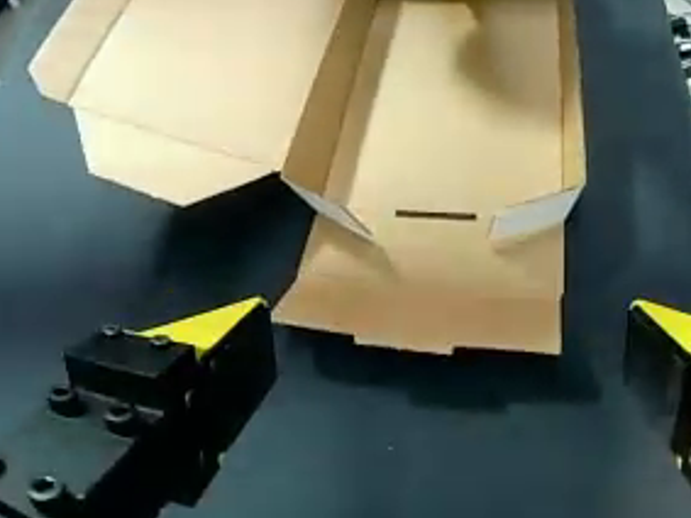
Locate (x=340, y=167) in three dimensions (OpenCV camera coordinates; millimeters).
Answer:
(-3, -53, 300)

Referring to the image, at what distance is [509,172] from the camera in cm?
26.6

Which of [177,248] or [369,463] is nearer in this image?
[369,463]

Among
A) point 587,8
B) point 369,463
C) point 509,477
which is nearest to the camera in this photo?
point 509,477

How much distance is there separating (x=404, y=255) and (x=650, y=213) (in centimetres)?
13.1

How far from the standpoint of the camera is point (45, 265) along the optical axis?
13.64 inches

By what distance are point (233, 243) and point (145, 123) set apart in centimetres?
8.6

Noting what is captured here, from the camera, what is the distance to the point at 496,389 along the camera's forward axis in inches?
9.08

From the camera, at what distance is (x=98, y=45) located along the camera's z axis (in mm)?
272

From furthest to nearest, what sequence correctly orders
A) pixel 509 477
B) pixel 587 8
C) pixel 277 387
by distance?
pixel 587 8 > pixel 277 387 > pixel 509 477

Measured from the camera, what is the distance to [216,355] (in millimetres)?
97

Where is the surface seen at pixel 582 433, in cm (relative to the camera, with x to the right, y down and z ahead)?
(10.1, 8.6, 21.0)

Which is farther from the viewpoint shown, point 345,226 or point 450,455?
point 345,226

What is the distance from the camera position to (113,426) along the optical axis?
72 millimetres

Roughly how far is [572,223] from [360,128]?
13.9 centimetres

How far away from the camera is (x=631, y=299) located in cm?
22.4

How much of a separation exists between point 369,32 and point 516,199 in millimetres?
167

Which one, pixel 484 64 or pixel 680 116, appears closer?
pixel 680 116

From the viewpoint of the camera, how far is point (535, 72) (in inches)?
11.17

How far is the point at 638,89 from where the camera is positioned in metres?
0.26

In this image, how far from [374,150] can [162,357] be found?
0.23 m

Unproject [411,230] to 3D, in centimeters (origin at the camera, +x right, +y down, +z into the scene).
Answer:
(3.4, -1.5, 27.0)

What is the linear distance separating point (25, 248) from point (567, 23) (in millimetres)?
428
